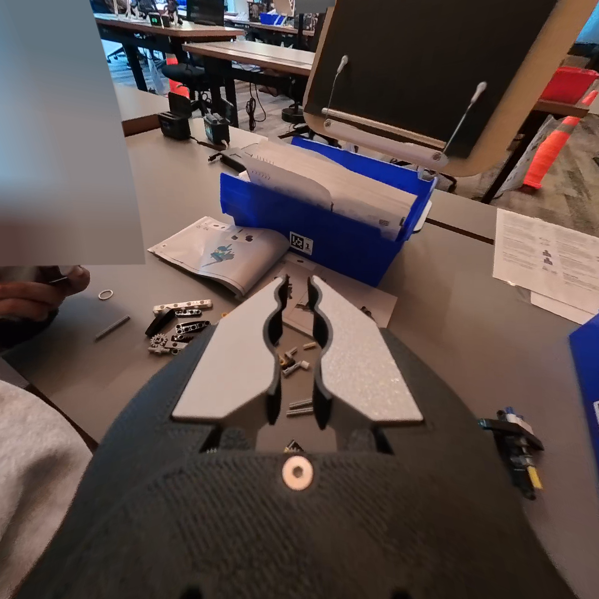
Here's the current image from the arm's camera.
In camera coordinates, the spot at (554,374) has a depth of 31 cm.
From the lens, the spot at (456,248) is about 47 cm away.
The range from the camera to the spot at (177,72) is 236 cm.
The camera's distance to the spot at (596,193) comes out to 243 cm.
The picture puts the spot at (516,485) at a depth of 22 cm.
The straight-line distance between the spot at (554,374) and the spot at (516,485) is 17 cm.
